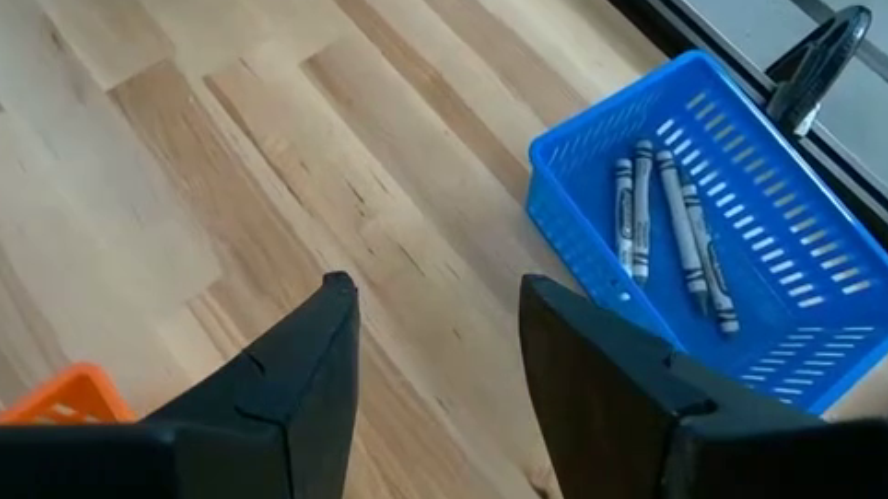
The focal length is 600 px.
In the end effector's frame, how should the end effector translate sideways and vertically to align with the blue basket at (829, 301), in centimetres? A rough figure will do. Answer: right: 20 centimetres / down: 9 centimetres
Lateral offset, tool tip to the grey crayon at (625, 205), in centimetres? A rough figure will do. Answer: right: 11 centimetres
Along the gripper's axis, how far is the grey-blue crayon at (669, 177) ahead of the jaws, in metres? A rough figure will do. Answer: 0.20 metres
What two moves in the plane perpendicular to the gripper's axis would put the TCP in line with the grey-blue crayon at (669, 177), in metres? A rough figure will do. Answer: right: 0.14 metres / down: 0.05 metres
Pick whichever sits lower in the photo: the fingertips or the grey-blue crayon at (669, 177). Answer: the fingertips
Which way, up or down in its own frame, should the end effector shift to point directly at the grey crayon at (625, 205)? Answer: down
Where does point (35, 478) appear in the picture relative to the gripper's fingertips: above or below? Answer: below
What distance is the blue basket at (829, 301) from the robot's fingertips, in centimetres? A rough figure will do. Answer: 27 centimetres
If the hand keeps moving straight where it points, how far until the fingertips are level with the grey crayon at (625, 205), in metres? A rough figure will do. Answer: 0.19 metres
